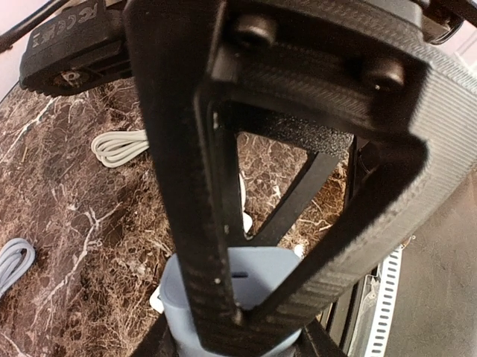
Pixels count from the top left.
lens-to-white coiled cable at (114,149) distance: 343 mm
